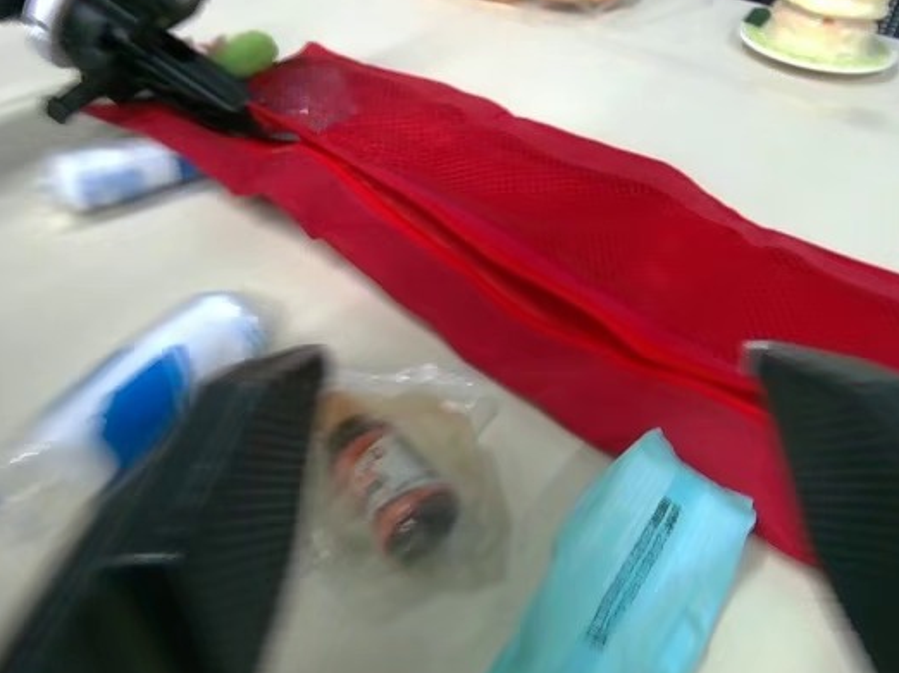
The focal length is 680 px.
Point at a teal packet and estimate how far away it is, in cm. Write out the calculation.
Location: (615, 627)
Edges: (551, 564), (705, 643)
Span in the image = sqrt((705 - 551)^2 + (643 - 564)^2) = 173 px
Actual span ≈ 4.3 cm
Distance = focal length * actual span / span in the image = 680 * 4.3 / 173 = 16.9 cm
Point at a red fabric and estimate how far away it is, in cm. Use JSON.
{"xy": [577, 269], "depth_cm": 29.9}
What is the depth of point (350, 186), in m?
0.34
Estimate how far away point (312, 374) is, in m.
0.10
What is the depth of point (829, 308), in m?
0.28
